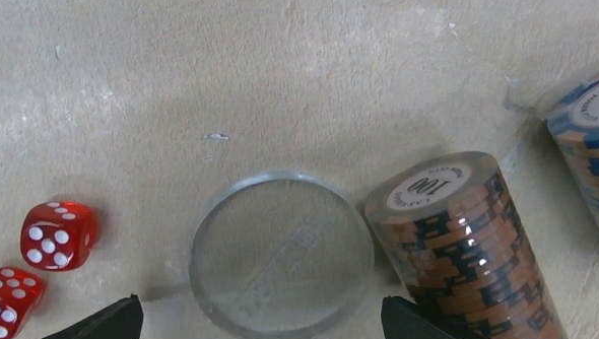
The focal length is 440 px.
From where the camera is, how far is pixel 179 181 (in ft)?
0.474

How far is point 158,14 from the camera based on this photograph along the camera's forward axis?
5.17 inches

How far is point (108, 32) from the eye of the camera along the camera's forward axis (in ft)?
0.428

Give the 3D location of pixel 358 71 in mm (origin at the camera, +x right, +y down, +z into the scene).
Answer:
(18, -31, 143)

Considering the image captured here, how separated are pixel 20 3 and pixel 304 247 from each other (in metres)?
0.117

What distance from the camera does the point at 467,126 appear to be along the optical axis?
0.153 meters

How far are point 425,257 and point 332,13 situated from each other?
77 millimetres

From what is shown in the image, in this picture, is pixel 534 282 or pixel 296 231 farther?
pixel 296 231

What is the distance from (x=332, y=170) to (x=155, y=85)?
6.3 cm

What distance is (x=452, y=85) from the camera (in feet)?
0.488

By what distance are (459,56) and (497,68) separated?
1.4cm

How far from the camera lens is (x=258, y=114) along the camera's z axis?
0.143 meters

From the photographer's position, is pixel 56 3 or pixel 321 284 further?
pixel 321 284

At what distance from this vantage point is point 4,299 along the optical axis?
13.0 centimetres

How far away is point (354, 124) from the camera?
0.484ft

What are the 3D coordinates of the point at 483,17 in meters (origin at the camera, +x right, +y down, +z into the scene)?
(0.057, -0.047, 0.144)

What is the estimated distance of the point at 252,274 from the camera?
15.6 cm

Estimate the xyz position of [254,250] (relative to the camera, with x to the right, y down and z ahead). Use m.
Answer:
(-0.016, 0.029, 0.154)

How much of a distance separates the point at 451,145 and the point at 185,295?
10.7 centimetres

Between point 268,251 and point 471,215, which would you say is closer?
point 471,215

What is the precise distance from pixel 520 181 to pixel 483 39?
0.052 meters
